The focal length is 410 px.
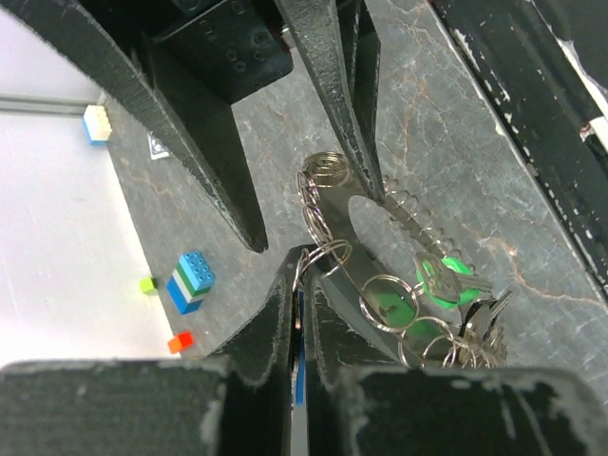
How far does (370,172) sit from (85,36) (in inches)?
4.07

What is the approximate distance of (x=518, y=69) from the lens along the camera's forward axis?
341 mm

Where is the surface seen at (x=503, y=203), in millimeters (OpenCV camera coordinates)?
(178, -22, 364)

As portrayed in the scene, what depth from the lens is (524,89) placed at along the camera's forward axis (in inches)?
13.39

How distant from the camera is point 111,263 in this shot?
0.833m

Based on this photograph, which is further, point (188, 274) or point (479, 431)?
point (188, 274)

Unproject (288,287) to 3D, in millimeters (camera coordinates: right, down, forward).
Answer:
(-5, 18, 126)

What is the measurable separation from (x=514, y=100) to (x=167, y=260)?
25.63 inches

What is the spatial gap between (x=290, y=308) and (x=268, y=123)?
475 mm

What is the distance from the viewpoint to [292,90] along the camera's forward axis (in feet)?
1.690

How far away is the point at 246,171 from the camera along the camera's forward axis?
184 mm

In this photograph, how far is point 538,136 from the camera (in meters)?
0.339

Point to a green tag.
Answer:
[452,265]

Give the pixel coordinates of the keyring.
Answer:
(375, 295)

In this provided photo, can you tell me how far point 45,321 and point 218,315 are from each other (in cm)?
31.2

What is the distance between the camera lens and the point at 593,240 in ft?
1.058

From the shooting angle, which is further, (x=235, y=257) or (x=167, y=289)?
(x=167, y=289)

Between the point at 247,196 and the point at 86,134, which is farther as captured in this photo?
the point at 86,134

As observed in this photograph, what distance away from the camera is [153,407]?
0.031 meters

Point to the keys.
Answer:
[477, 331]
